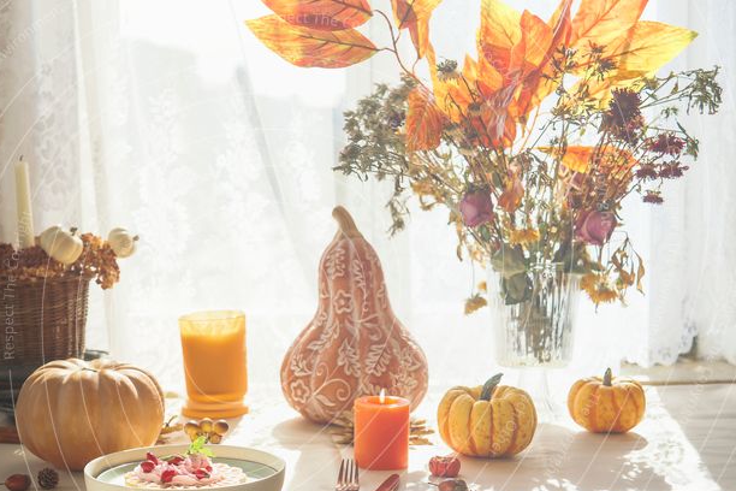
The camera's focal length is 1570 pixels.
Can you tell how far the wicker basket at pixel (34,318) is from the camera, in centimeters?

Looks like 217.4cm.

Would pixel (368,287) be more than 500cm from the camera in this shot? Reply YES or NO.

NO.

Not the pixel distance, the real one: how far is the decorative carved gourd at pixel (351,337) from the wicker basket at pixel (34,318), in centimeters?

~44.0cm

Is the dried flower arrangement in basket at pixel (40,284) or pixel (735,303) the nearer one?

That's the dried flower arrangement in basket at pixel (40,284).

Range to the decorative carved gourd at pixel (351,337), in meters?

It's roughly 2.145m from the lens.

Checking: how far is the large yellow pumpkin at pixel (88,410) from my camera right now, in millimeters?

Looks like 1983mm.

